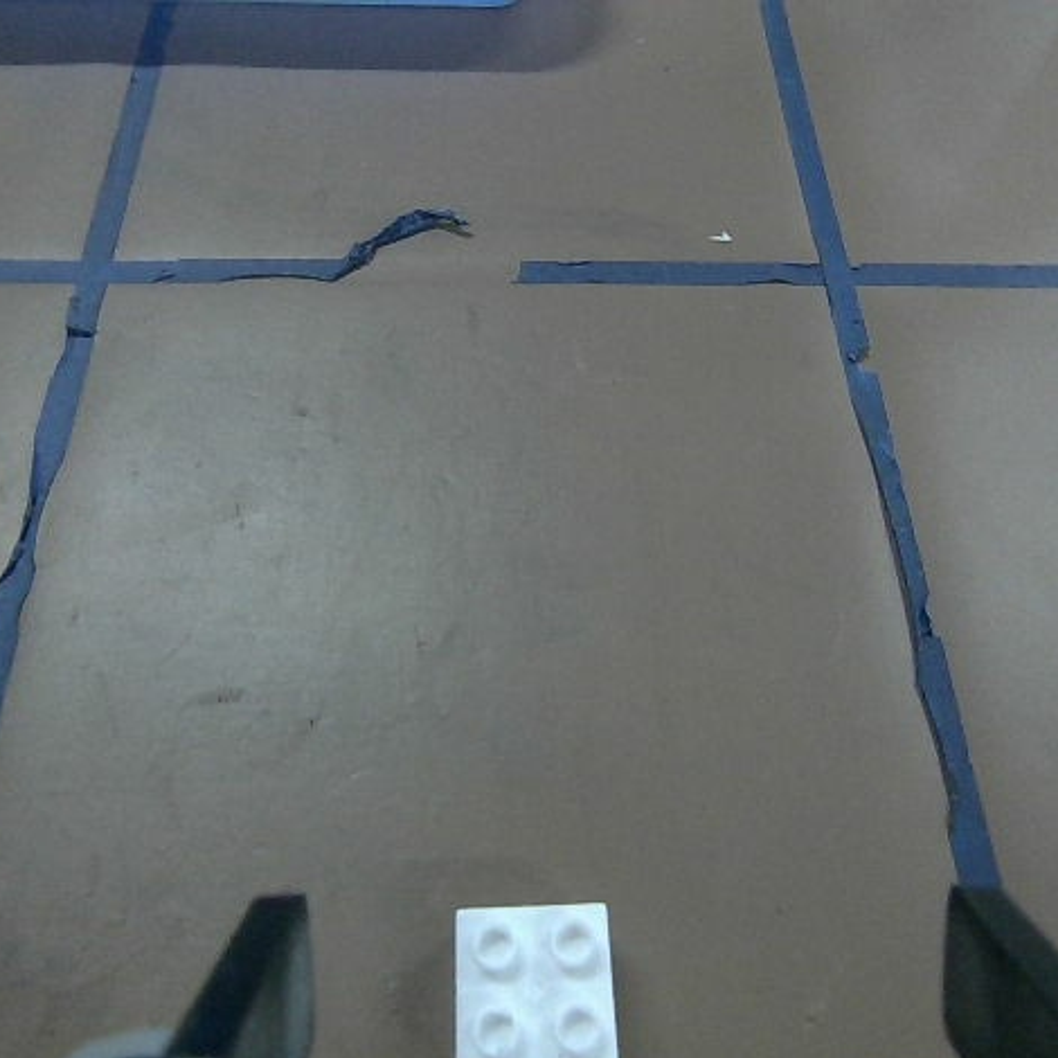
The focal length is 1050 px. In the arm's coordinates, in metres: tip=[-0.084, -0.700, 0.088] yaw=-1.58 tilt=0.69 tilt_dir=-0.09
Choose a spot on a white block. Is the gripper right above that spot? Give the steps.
White block: at (532, 966)
Spot straight below the gripper: (588, 990)
Offset right in the image ≈ -0.011 m
Offset up in the image ≈ 0.004 m
Image right, in the arm's axes = (cos(yaw), sin(yaw)) = (cos(-1.58), sin(-1.58)) = (-0.009, -1.000)
Image up, in the arm's axes = (-sin(yaw), cos(yaw)) = (1.000, -0.009)
Move = offset right · image right + offset up · image up = -0.011 · (-0.009, -1.000) + 0.004 · (1.000, -0.009) = (0.004, 0.011) m
Goal = tip + move = (-0.084, -0.700) + (0.004, 0.011) = (-0.080, -0.689) m
Distance to move = √(0.004² + 0.011²) = 0.012 m
Lined up (within 0.02 m)? 0.012 < 0.02, so yes
